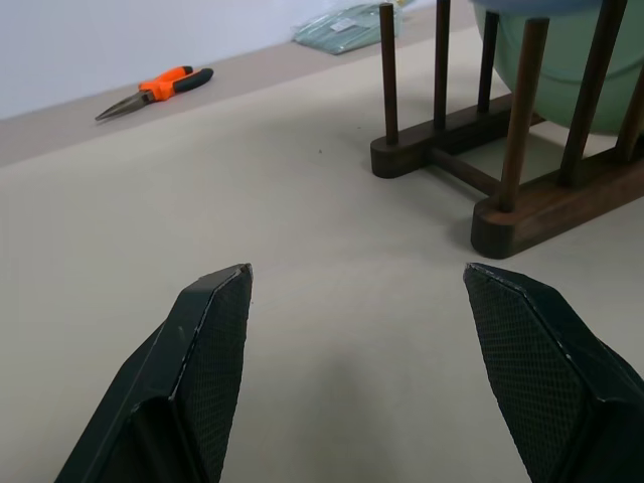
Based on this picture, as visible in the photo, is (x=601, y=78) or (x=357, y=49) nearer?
(x=601, y=78)

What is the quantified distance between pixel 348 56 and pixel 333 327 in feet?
1.45

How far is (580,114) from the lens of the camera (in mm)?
171

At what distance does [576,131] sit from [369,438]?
0.517 feet

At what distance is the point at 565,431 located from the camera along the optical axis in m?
0.06

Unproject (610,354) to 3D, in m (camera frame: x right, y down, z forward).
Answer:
(0.047, 0.018, 0.063)

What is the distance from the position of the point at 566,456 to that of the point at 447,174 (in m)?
0.21

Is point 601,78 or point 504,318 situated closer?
point 504,318

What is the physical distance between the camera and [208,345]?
0.07m

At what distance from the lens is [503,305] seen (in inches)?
3.27

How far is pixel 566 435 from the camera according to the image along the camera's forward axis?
0.06 meters

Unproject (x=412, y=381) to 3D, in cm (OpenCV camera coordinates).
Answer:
(3.0, 4.6, 13.1)

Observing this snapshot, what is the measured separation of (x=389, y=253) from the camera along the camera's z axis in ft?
0.65

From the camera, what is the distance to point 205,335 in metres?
0.07

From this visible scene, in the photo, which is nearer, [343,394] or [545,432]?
[545,432]

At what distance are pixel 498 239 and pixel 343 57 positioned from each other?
40.3cm

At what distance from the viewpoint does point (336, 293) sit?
17.6 cm

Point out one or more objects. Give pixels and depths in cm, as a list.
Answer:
- rack [522, 205]: 18.4 cm
